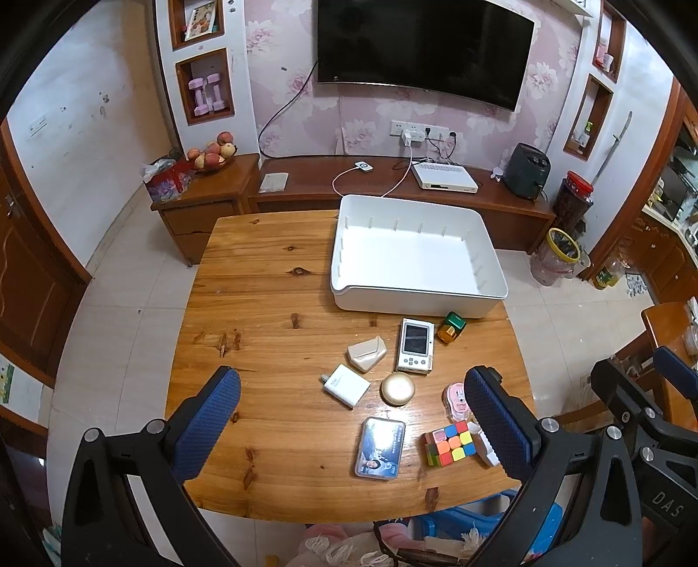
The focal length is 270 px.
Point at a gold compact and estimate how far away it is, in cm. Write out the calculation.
Pixel: (398, 388)
Edge pixels: (384, 402), (410, 376)
Apparent span = sqrt((410 - 384)^2 + (402 - 376)^2) = 37 px
True span: about 5.4 cm
Distance from the camera = focal length * true span / apparent span = 270 * 5.4 / 37 = 39.4 cm
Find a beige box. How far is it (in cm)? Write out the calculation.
Pixel: (367, 352)
Edge pixels: (349, 362), (386, 349)
Apparent span = sqrt((386 - 349)^2 + (362 - 349)^2) = 39 px
True span: about 6.1 cm
Distance from the camera = focal length * true span / apparent span = 270 * 6.1 / 39 = 42.2 cm
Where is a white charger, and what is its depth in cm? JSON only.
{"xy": [347, 385], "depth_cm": 36.5}
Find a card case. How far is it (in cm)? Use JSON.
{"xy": [380, 447], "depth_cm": 30.9}
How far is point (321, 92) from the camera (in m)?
1.037
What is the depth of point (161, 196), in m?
0.910
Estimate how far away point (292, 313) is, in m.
0.460
